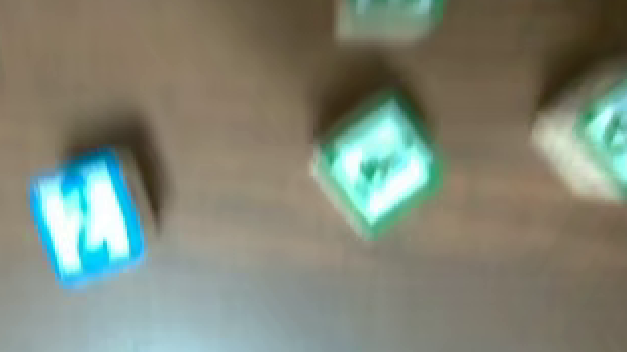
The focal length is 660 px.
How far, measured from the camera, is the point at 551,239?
0.24m

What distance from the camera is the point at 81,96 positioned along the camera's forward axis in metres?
0.23

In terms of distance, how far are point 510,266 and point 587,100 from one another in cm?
6.3

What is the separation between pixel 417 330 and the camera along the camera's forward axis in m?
0.24

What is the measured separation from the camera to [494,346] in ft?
0.79

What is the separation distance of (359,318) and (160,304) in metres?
0.07

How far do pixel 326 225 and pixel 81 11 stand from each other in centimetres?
11.5

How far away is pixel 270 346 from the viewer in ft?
0.77

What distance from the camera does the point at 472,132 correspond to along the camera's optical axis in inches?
9.38

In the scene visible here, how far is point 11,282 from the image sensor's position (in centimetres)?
22.6

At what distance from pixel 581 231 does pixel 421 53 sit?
8.5 cm

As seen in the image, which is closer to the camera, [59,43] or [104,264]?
[104,264]

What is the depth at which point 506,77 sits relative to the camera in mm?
239

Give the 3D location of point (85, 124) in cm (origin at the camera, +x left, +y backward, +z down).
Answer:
(8.1, -22.6, -1.8)

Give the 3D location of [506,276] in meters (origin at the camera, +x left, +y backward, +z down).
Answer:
(-0.068, -0.241, 0.036)

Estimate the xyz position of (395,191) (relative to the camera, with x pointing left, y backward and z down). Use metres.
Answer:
(-0.024, -0.206, 0.005)

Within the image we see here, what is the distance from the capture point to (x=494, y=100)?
239 millimetres

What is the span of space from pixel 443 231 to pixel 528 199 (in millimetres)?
32

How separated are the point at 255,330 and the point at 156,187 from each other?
0.06 m

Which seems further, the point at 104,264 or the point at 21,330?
the point at 21,330

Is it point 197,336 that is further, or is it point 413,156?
point 197,336
